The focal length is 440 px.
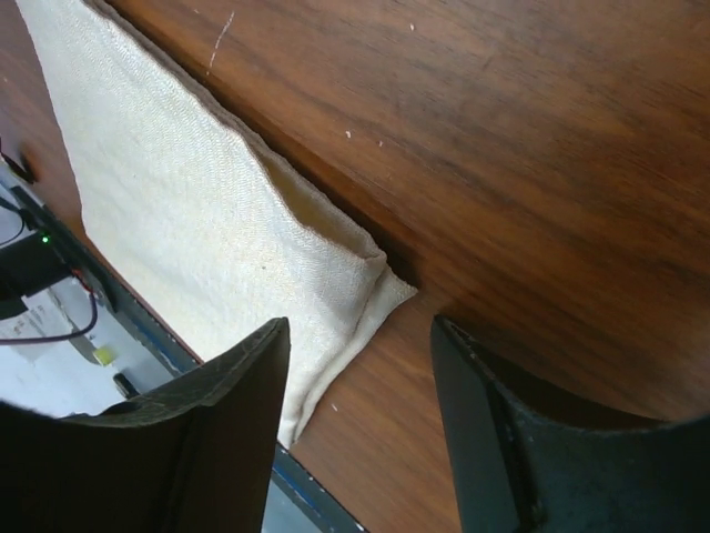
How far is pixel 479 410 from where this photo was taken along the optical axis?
91 millimetres

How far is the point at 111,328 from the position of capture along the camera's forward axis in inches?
25.24

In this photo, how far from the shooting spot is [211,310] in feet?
0.964

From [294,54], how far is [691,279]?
11.5cm

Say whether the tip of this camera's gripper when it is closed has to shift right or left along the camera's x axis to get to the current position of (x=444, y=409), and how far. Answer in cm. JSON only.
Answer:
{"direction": "right", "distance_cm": 2.5}

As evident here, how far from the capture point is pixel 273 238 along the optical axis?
174 mm

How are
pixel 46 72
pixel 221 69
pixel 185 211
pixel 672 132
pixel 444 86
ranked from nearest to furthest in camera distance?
pixel 672 132 → pixel 444 86 → pixel 221 69 → pixel 185 211 → pixel 46 72

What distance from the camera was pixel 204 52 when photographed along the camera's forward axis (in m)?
0.152

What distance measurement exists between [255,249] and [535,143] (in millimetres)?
133

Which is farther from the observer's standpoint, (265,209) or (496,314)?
(265,209)

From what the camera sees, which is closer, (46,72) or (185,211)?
(185,211)

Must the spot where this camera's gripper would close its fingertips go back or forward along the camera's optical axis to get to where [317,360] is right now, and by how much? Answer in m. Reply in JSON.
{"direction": "forward", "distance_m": 0.057}

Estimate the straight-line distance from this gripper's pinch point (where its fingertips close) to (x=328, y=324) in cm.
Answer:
3.5

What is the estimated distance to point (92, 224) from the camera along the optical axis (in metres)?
0.364

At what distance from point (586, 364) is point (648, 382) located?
15 mm

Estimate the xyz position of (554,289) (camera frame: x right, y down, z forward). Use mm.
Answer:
(49, 4, 112)

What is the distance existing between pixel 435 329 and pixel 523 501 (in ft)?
0.259

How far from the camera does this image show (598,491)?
52 millimetres

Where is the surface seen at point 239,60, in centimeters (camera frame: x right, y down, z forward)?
(-4.1, -7.0, 14.3)

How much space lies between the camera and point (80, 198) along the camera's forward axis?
352 millimetres

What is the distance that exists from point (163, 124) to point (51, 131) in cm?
20.1

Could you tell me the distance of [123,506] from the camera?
0.054 metres

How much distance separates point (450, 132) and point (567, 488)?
0.080 meters

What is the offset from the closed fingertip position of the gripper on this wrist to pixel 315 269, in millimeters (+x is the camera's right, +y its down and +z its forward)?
(-16, -19, 10)

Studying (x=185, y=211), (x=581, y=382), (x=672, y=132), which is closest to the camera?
(x=672, y=132)

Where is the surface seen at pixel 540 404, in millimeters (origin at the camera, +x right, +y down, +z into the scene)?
(31, 23, 75)

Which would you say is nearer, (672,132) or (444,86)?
(672,132)
